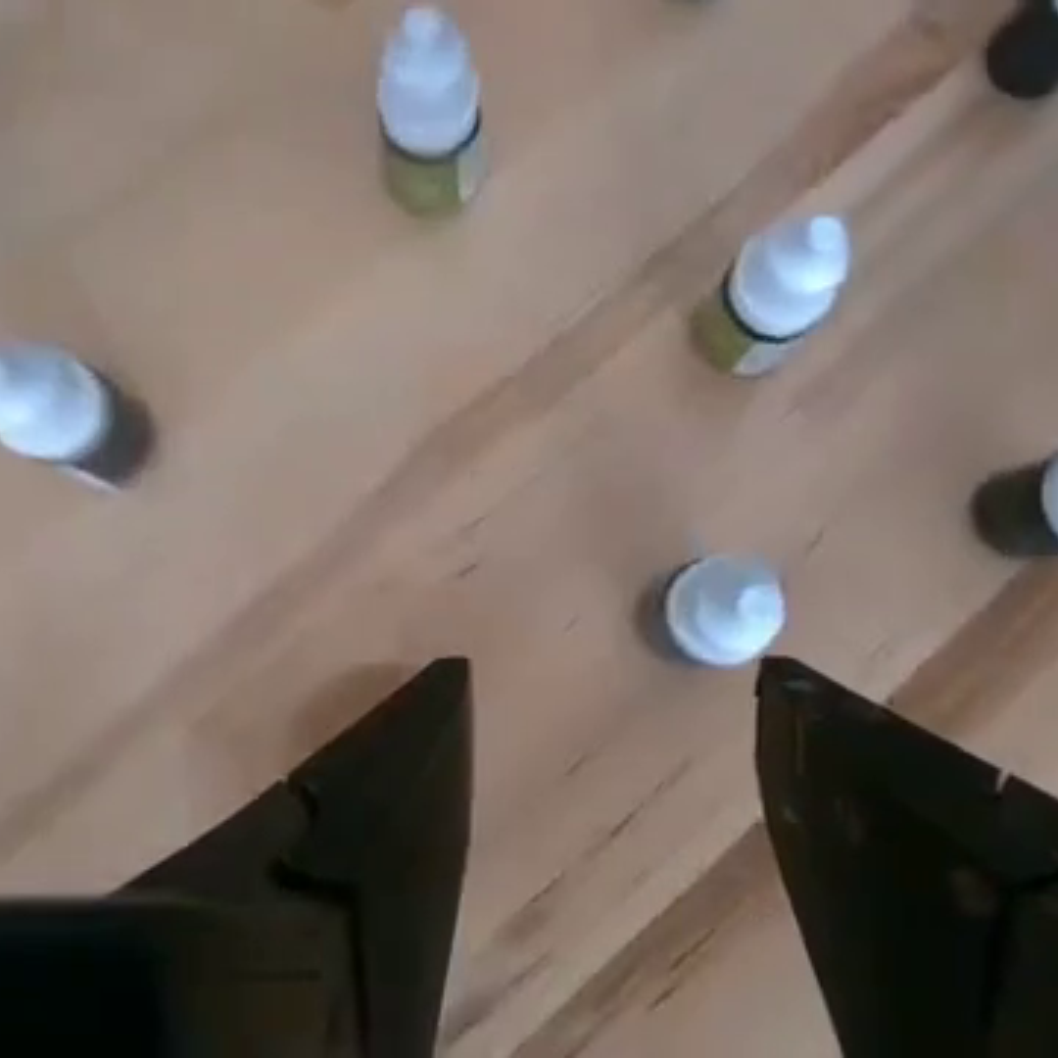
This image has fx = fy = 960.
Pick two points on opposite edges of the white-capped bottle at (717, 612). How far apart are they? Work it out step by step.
Real size ≈ 1.9 cm
Opposite edges: (717, 556), (717, 668)
Size in the image = 668 - 556 = 112 px
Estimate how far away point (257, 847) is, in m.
0.064
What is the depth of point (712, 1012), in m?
0.179
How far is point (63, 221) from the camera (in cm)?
18.8
